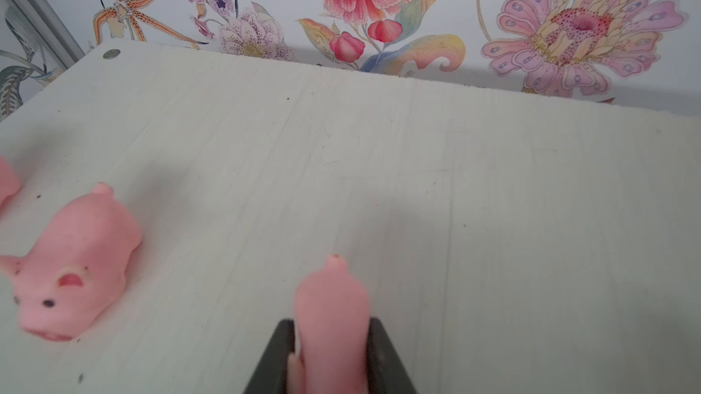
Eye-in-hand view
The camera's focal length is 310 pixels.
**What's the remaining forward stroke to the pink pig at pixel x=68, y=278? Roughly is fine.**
approx. 0.01 metres

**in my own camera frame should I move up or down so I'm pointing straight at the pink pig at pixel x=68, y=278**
up

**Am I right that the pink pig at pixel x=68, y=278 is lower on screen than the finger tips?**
no

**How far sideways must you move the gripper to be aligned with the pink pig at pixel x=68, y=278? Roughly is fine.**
left 0.08 metres

